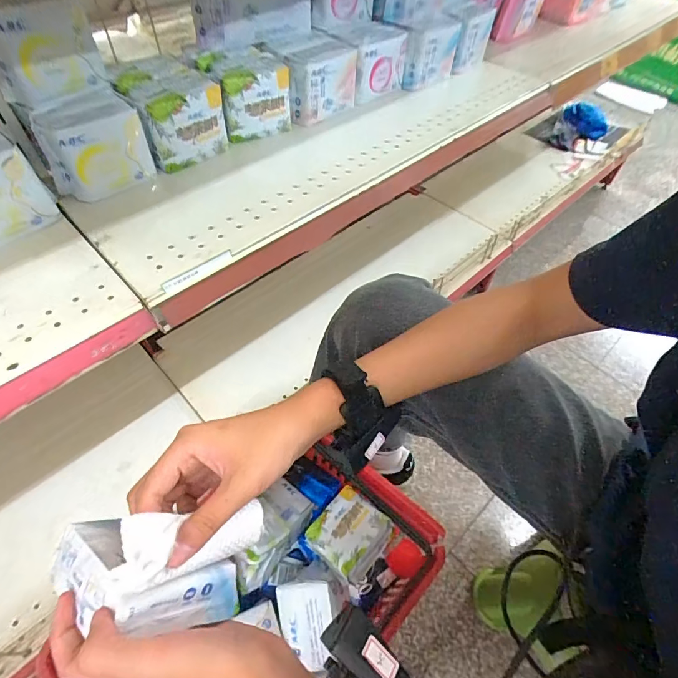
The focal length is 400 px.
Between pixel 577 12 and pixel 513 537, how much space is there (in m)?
1.082

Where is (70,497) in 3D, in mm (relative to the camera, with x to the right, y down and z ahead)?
(-397, 235, 591)

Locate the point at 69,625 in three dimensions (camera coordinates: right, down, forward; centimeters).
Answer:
(-16.8, 17.8, 24.9)

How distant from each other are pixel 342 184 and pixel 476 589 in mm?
697

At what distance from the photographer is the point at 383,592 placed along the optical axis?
1.922ft

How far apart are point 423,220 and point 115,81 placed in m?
0.699

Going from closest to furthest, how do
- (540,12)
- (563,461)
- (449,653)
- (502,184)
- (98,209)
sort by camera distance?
(563,461) < (98,209) < (449,653) < (540,12) < (502,184)

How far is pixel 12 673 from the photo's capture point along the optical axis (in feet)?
1.550

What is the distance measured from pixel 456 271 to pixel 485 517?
496mm

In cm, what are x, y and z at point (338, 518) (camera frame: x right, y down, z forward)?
(-0.1, 25.7, 57.5)

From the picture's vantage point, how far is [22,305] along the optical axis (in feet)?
1.224

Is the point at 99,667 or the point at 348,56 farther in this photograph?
the point at 348,56

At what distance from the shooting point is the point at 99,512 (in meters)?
0.587

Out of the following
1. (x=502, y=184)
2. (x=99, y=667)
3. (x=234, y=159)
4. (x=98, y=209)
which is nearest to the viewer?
(x=99, y=667)

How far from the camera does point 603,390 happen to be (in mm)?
887

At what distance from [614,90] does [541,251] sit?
828 millimetres

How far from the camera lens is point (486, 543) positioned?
0.733m

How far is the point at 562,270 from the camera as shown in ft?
1.158

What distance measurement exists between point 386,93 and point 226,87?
27.4 centimetres

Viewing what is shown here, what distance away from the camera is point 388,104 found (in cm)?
66.2

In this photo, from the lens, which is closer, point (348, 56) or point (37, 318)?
point (37, 318)

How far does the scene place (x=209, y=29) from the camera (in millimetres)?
528

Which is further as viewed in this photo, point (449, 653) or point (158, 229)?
point (449, 653)
